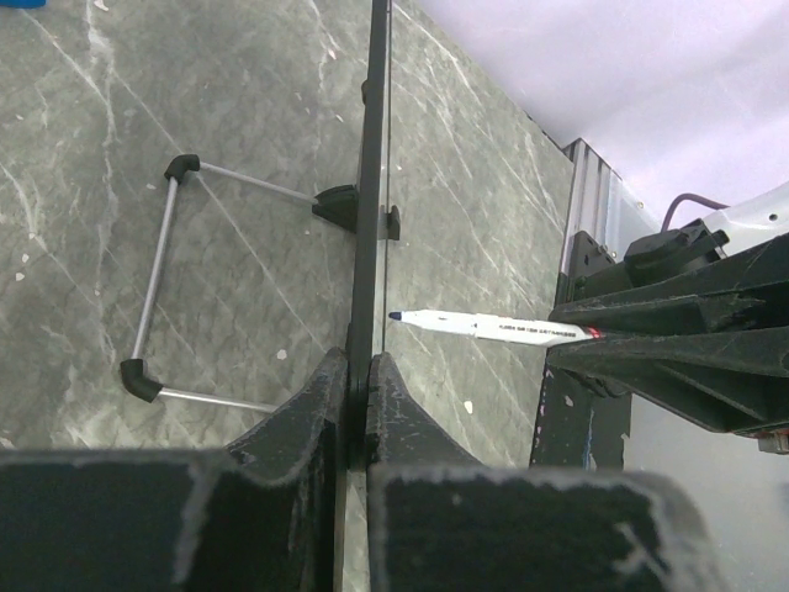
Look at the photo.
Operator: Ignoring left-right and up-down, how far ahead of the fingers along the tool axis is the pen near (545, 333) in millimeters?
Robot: 41 mm
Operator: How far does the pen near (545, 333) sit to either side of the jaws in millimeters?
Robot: right by 68 mm
